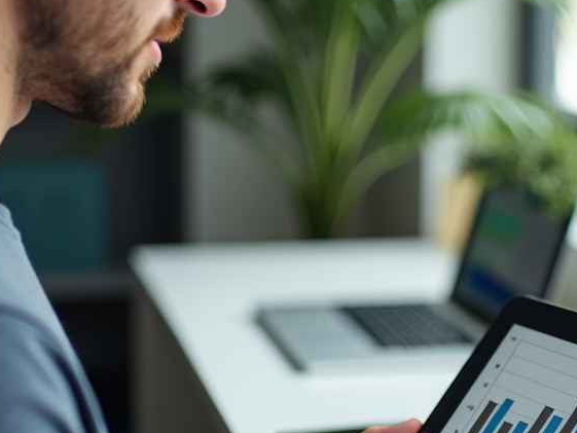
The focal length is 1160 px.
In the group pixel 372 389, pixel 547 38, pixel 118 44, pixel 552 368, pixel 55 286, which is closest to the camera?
pixel 118 44

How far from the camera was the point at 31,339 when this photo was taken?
0.59 meters

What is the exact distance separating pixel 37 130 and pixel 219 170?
628 millimetres

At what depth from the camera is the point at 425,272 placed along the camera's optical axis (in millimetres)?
2049

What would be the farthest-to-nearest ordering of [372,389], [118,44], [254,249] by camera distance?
[254,249], [372,389], [118,44]

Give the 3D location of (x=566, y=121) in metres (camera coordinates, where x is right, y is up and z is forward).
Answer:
(0.60, 0.20, 2.49)

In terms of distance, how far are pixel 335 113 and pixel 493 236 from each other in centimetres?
90

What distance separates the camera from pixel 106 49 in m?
0.76

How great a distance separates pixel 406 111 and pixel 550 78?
1.65 ft

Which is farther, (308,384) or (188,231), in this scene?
(188,231)

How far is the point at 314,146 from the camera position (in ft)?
8.35

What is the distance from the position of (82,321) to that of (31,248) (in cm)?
45

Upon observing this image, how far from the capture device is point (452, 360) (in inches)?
60.3

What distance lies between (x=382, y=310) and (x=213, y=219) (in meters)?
1.63

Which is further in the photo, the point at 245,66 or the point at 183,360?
the point at 245,66

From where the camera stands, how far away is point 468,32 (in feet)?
8.80

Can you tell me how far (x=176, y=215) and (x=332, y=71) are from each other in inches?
50.1

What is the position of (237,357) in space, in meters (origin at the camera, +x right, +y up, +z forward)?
(-0.07, -0.19, 1.55)

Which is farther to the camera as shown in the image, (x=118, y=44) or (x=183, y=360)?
(x=183, y=360)

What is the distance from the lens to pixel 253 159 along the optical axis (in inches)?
131

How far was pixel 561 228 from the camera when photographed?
1.54 metres

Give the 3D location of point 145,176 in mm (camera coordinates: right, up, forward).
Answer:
(-450, 126, 3661)

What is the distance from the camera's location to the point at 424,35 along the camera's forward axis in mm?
2642
